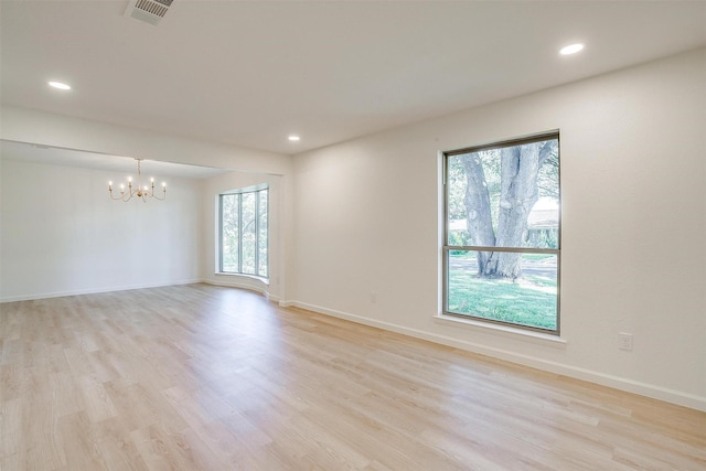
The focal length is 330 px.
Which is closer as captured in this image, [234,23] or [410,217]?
[234,23]

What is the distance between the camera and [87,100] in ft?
10.3

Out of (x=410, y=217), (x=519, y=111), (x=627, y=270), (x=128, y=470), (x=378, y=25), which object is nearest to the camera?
(x=128, y=470)

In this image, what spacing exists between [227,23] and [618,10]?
2309 mm

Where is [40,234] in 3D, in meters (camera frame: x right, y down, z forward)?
(-5.95, -0.02, 6.24)

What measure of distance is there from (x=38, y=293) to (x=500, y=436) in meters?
8.10

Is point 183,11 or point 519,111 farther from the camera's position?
point 519,111

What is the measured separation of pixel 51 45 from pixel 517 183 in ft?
12.8

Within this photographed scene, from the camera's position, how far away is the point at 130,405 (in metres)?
2.38

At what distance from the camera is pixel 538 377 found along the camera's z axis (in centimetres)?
282

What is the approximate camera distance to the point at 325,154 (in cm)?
498

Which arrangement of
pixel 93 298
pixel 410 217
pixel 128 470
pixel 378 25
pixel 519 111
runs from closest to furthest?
pixel 128 470 < pixel 378 25 < pixel 519 111 < pixel 410 217 < pixel 93 298

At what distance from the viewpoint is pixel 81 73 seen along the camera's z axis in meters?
2.62

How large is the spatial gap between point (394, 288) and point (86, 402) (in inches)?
120

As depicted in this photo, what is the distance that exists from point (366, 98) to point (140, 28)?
1841 millimetres

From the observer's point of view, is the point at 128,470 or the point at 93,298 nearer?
the point at 128,470

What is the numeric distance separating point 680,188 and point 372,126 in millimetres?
2875

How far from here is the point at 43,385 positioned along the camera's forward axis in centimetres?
270

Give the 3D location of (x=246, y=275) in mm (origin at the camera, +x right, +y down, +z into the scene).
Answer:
(-2390, 892, 7367)

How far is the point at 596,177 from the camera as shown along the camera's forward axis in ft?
8.89

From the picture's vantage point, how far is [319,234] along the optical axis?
16.8ft

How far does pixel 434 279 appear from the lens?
3.71 metres

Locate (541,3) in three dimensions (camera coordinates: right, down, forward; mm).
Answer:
(1054, -1298, 1839)
